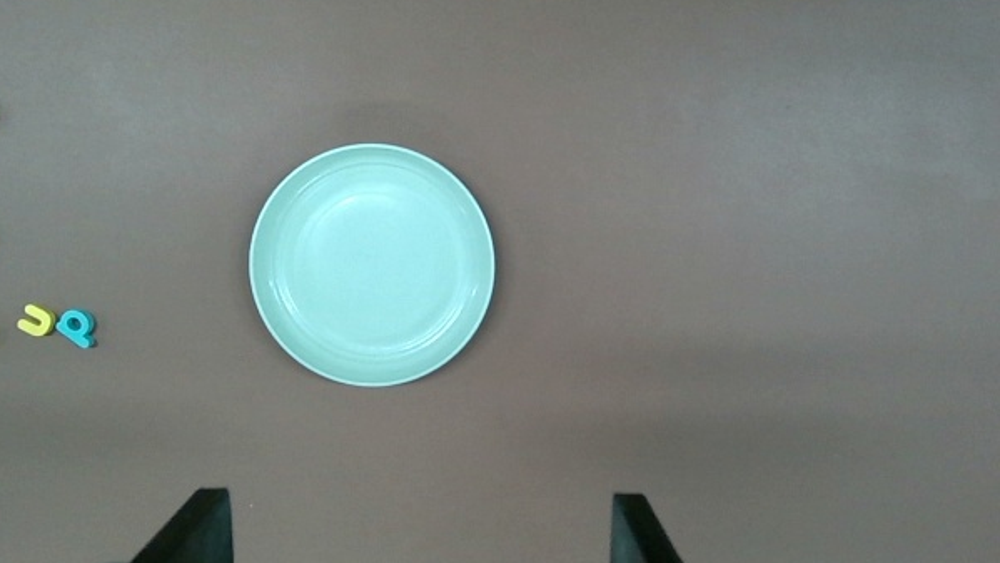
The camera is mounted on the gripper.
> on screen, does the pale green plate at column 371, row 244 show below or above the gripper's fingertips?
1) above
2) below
1) above
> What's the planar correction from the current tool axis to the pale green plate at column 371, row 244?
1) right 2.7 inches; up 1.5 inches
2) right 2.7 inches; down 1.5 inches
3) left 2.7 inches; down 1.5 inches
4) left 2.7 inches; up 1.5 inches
4) left 2.7 inches; up 1.5 inches
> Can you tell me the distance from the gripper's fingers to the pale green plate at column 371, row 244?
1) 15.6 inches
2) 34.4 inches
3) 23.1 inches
1) 15.6 inches
